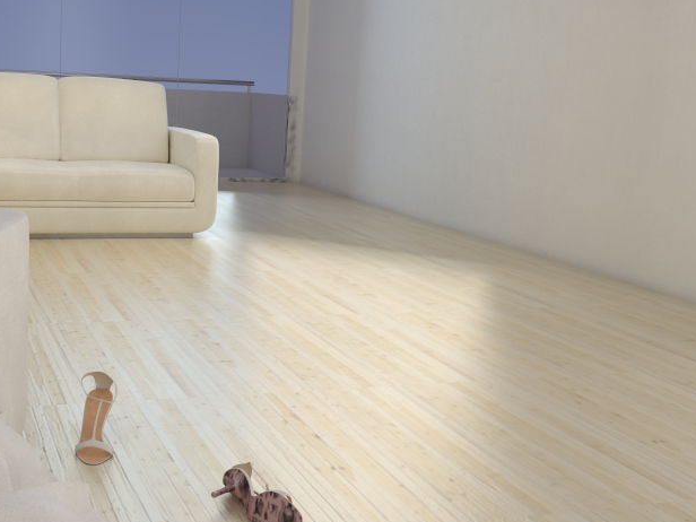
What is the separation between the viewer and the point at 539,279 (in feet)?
16.1

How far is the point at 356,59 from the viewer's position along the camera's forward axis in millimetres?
7851

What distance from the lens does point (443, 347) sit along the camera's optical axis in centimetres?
349

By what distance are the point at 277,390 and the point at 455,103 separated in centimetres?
395

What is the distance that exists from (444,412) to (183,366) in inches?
31.9

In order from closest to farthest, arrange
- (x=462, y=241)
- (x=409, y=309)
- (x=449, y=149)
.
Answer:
(x=409, y=309) < (x=462, y=241) < (x=449, y=149)

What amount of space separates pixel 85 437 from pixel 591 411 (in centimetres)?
141

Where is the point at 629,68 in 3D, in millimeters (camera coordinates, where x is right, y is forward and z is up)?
(1347, 4948, 927)

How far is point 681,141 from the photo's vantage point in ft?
15.2

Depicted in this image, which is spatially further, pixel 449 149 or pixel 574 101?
pixel 449 149

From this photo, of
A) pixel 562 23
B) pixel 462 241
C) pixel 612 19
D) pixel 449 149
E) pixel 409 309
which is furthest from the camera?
pixel 449 149

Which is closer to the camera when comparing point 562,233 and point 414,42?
point 562,233

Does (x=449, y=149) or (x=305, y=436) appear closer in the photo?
(x=305, y=436)

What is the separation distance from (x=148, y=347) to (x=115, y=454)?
0.95 metres

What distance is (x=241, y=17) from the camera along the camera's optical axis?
28.2 feet

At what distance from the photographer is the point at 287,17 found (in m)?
8.75

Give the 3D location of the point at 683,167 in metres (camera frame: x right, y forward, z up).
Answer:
(1.49, 4.63, 0.42)

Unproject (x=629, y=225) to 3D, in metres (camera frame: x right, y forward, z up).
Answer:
(1.35, 4.97, 0.17)

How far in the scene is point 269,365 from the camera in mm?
3110

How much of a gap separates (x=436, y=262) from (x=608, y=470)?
111 inches

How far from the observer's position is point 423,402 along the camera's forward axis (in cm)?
285

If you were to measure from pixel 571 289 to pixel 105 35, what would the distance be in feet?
16.4

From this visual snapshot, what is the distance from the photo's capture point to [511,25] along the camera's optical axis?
5.87 metres
